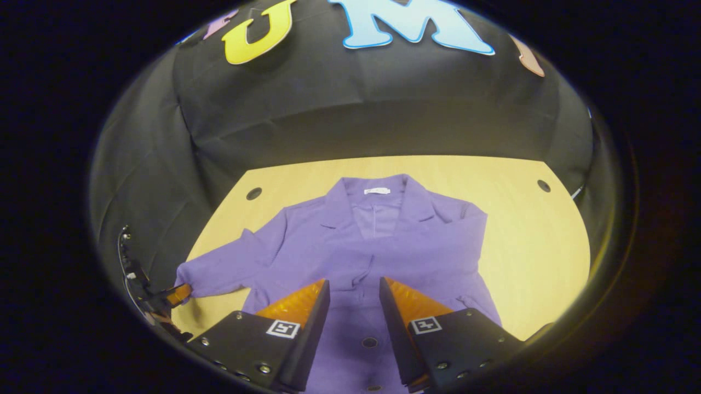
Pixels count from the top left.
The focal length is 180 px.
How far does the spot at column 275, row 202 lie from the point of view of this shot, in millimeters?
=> approximately 427 millimeters
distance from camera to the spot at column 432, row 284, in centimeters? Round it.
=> approximately 20 centimeters
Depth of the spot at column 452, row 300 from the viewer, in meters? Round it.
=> approximately 0.18 meters
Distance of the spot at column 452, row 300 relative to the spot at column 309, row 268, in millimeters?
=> approximately 227 millimeters
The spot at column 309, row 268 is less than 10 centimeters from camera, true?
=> no
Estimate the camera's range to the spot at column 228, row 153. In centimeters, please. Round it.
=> approximately 56 centimeters
